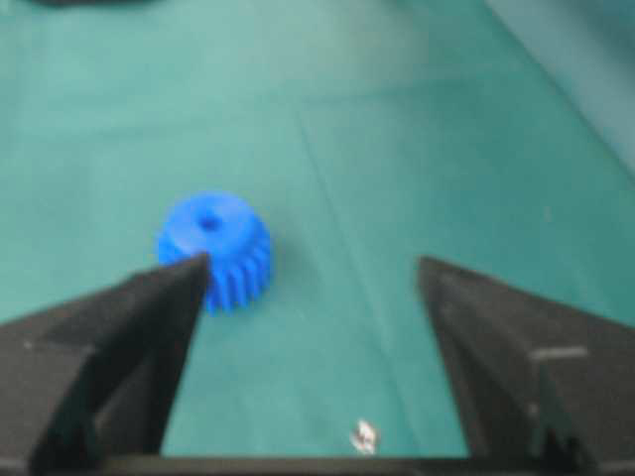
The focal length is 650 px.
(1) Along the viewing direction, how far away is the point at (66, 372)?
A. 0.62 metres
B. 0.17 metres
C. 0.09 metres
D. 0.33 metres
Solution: C. 0.09 metres
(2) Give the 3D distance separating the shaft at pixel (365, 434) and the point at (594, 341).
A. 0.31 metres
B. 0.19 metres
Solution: B. 0.19 metres
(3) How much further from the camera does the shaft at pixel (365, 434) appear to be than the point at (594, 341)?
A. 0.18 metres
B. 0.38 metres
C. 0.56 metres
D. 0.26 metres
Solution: A. 0.18 metres
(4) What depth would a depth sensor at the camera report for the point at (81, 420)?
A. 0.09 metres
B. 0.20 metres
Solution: A. 0.09 metres
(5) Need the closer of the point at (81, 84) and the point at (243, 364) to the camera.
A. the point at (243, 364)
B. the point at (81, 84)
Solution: A. the point at (243, 364)
